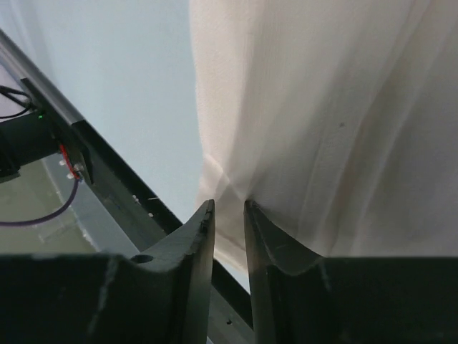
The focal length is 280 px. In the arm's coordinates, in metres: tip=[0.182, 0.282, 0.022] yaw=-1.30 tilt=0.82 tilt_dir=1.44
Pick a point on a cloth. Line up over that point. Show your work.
Cloth: pixel (328, 97)
Where the gripper would land: (231, 204)
Gap right in the image ≈ 0.039 m
Gap up in the image ≈ 0.067 m
Image right, in the arm's axes = (cos(yaw), sin(yaw)) = (cos(-1.30), sin(-1.30)) = (0.267, -0.964)
Image up, in the arm's axes = (-sin(yaw), cos(yaw)) = (0.964, 0.267)
Move = gap right × image right + gap up × image up = 0.039 × (0.267, -0.964) + 0.067 × (0.964, 0.267) = (0.075, -0.020) m
Target = tip + move = (0.182, 0.282) + (0.075, -0.020) = (0.257, 0.262) m
Distance to move = √(0.075² + (-0.020)²) = 0.078 m
Lined up to begin with (within 0.02 m)? 0.078 ≥ 0.02, so no
